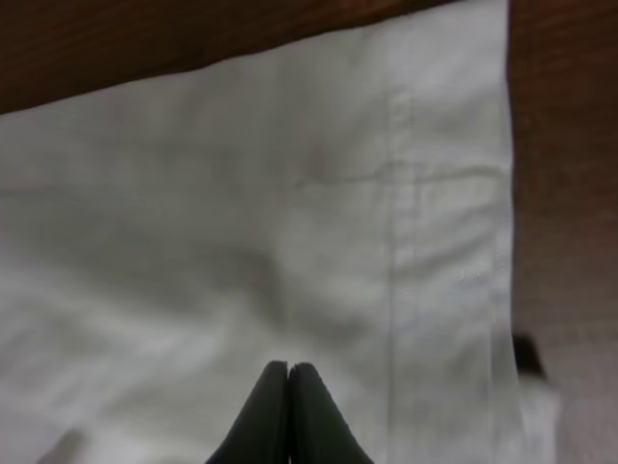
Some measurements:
sensor-to-spot at pixel (139, 347) distance	5 inches.
distance camera to the spot at pixel (59, 298)	5 inches.
camera-to-spot at pixel (283, 285) distance	5 inches.
the spot at pixel (431, 322) depth estimate	5 inches.
